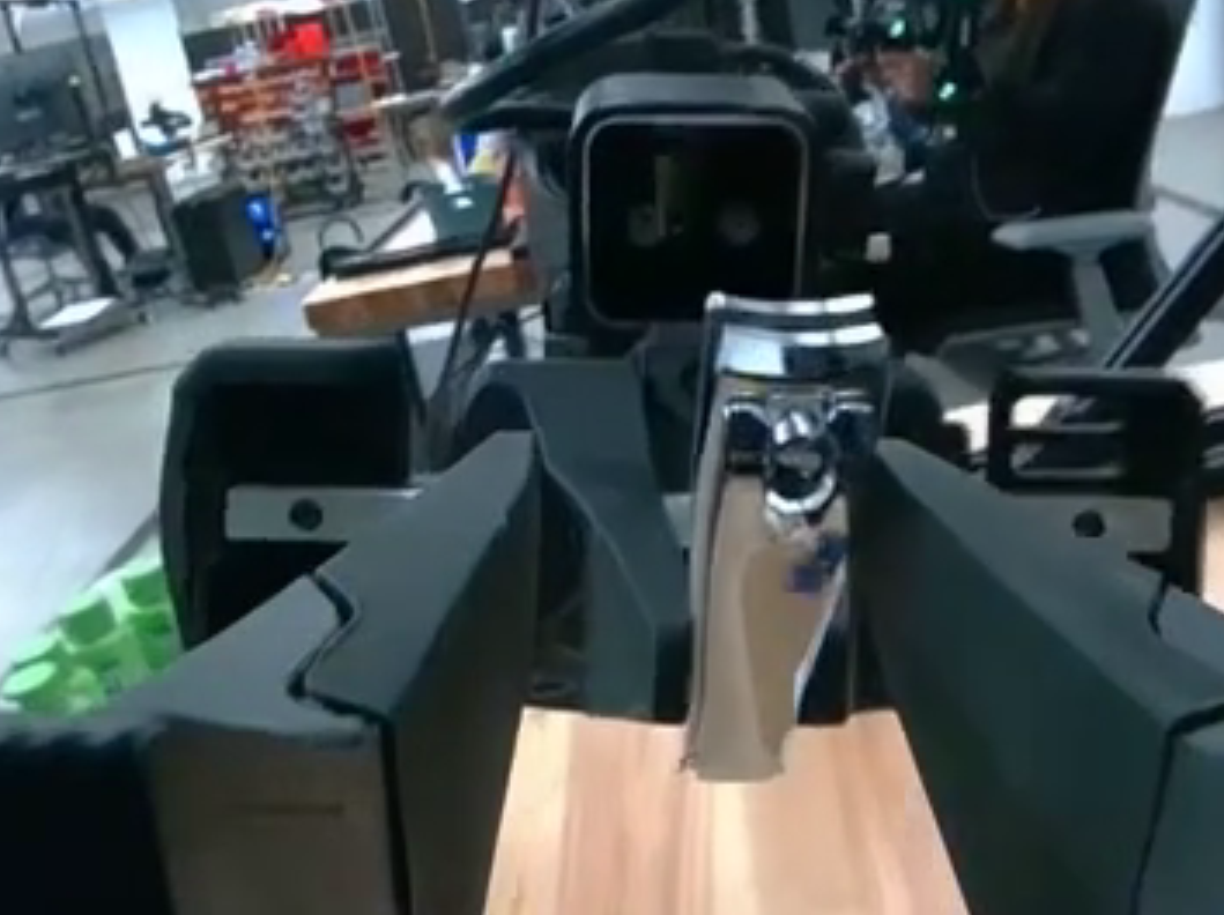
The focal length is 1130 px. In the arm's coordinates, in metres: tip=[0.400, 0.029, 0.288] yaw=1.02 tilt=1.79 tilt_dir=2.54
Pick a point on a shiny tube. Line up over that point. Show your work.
Shiny tube: at (764, 559)
Going straight down, the gripper lands at: (709, 506)
Offset right in the image ~ 0.005 m
Offset up in the image ~ 0.004 m
Image right, in the arm's axes = (cos(yaw), sin(yaw)) = (cos(1.02), sin(1.02)) = (0.523, 0.852)
Image up, in the arm's axes = (-sin(yaw), cos(yaw)) = (-0.852, 0.523)
Move = offset right * image right + offset up * image up = 0.005 * (0.523, 0.852) + 0.004 * (-0.852, 0.523) = (-0.001, 0.006) m
Target = tip + move = (0.400, 0.029) + (-0.001, 0.006) = (0.399, 0.035) m
Length of the move = sqrt((-0.001)**2 + 0.006**2) = 0.006 m
Lined up already (within 0.02 m)? 0.006 < 0.02, so yes
